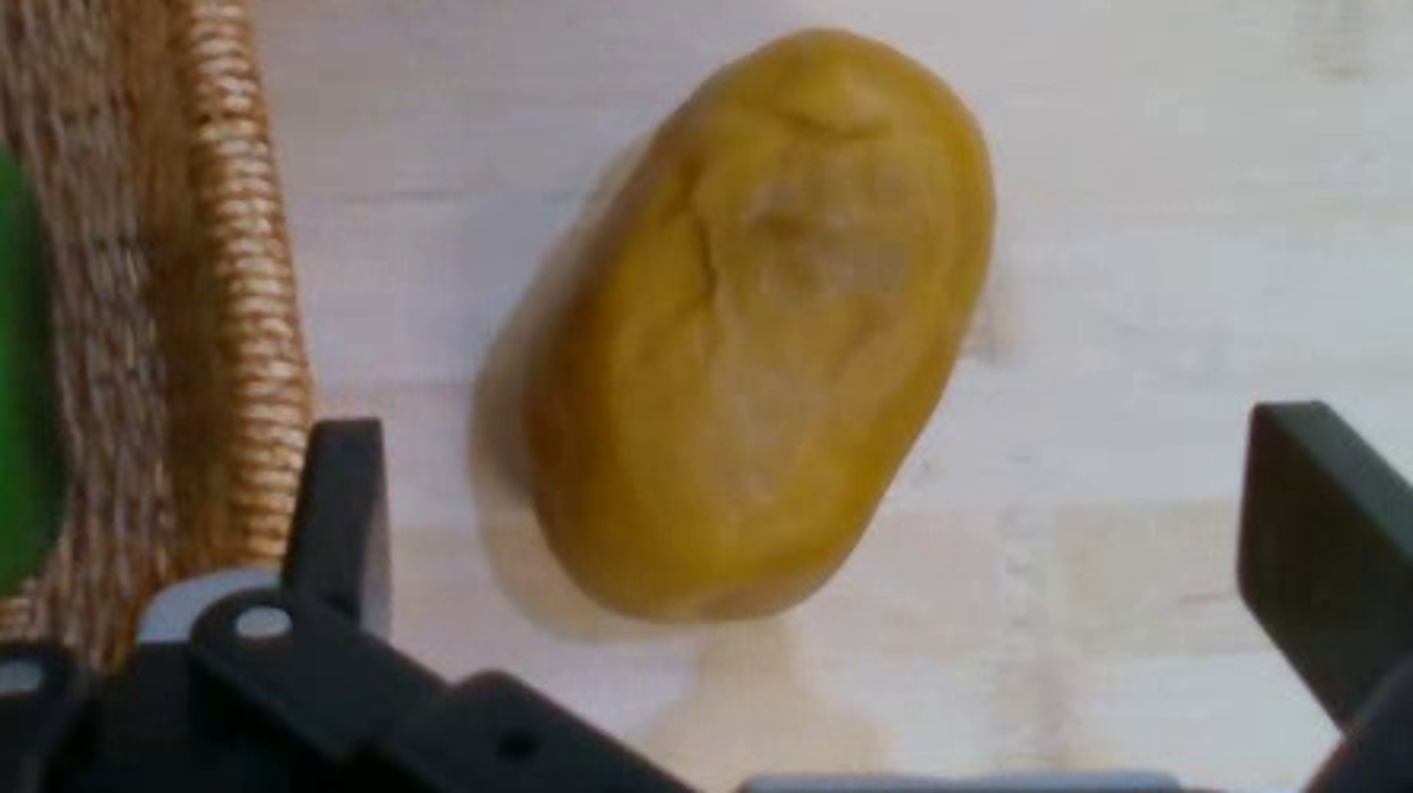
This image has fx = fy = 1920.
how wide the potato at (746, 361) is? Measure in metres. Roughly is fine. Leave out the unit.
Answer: 0.05
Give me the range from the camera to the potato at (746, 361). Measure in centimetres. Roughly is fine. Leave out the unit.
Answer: 27
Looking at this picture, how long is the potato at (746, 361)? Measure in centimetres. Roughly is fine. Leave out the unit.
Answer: 9
